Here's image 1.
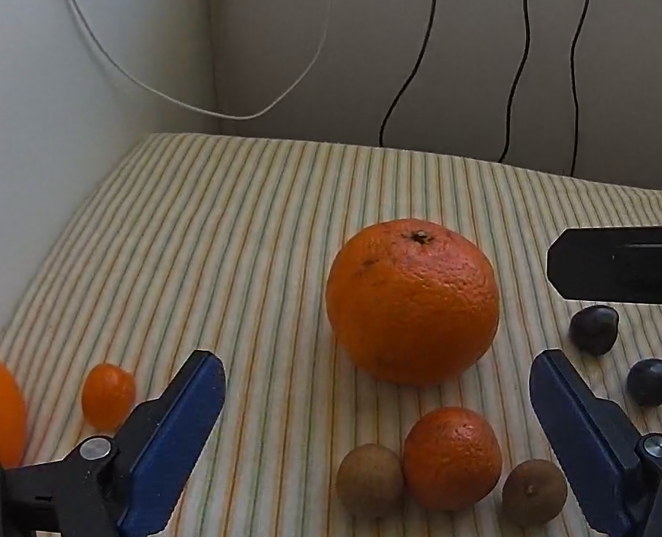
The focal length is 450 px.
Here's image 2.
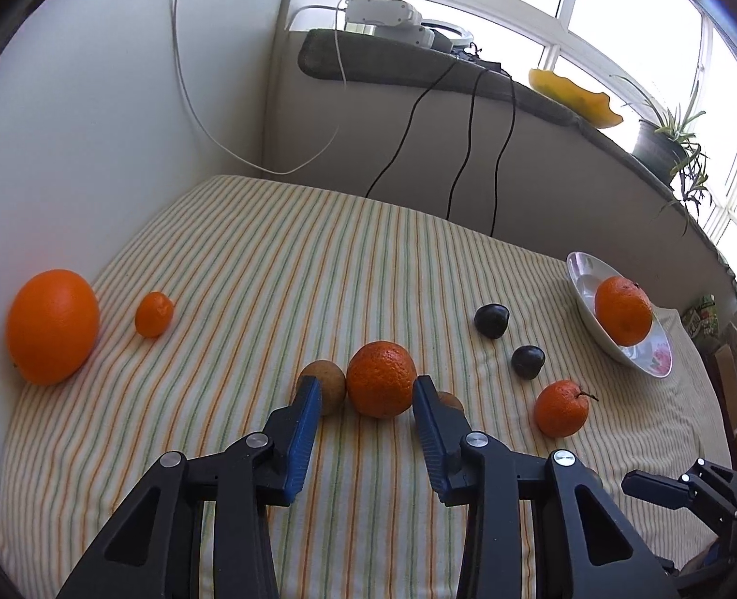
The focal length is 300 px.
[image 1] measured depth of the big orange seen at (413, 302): 0.159 m
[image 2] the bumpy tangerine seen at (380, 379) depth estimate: 0.128 m
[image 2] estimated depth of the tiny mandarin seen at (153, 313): 0.138 m
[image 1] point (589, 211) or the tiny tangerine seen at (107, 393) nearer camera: the tiny tangerine seen at (107, 393)
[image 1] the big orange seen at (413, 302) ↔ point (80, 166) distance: 0.231 m
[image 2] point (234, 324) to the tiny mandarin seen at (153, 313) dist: 0.052 m
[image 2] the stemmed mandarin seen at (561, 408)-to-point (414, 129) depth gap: 0.228 m
